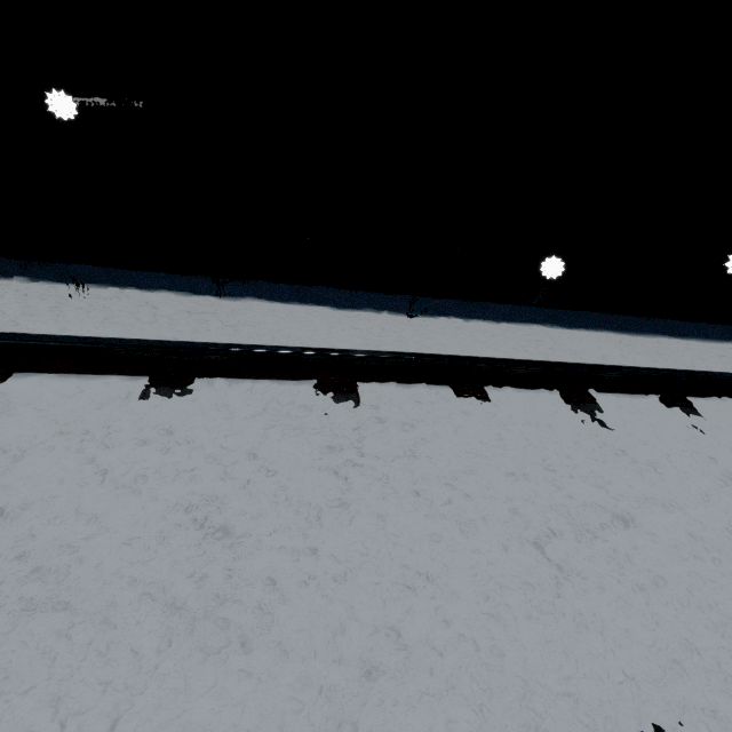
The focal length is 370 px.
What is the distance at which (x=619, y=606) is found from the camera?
1493mm

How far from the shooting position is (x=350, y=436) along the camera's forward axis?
6.63 feet

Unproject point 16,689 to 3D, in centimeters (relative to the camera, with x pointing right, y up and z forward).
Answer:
(-96, -89, 101)

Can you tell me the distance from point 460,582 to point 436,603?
137mm

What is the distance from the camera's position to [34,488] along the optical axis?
4.95 feet

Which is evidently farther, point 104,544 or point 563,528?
point 563,528

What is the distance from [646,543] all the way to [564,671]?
871mm

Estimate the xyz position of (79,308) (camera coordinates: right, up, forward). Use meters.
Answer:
(-2.05, 0.41, 2.62)

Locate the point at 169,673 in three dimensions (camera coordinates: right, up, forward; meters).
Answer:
(-0.58, -0.91, 1.09)

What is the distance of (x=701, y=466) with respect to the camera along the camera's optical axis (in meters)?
2.29

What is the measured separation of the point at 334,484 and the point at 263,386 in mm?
819

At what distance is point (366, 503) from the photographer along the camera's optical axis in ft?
5.55

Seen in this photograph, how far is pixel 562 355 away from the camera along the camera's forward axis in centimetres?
318

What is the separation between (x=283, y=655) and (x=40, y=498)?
1157 millimetres

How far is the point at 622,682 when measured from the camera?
1.26 metres

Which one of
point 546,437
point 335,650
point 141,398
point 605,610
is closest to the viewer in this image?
point 335,650

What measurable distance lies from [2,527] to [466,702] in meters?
1.75

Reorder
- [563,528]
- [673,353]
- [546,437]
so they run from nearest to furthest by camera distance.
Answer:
[563,528]
[546,437]
[673,353]

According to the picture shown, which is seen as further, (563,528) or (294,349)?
(294,349)

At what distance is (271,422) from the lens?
2.03 metres

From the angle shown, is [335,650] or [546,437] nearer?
[335,650]

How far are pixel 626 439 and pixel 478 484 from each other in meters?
1.23

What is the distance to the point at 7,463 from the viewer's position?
156 cm
